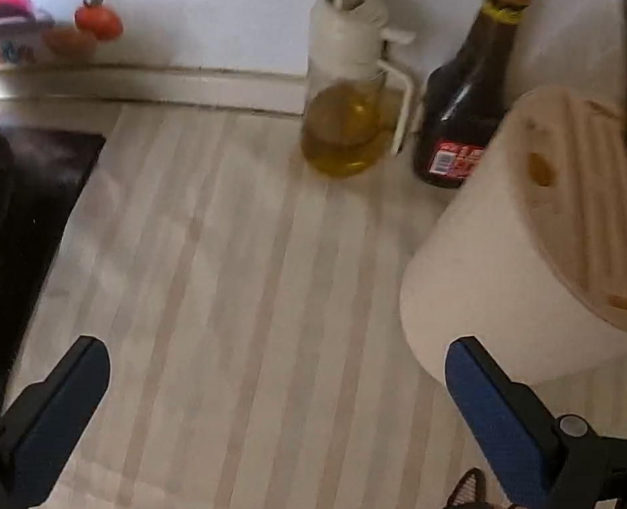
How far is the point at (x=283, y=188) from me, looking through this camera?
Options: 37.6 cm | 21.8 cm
37.6 cm
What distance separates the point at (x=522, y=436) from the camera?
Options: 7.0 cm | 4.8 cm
7.0 cm
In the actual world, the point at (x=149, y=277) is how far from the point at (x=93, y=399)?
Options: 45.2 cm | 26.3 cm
26.3 cm
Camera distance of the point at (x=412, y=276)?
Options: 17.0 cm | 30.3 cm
30.3 cm
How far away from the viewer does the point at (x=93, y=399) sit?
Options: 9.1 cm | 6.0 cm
9.1 cm
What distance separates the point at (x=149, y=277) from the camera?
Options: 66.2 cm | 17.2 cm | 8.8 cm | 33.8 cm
33.8 cm
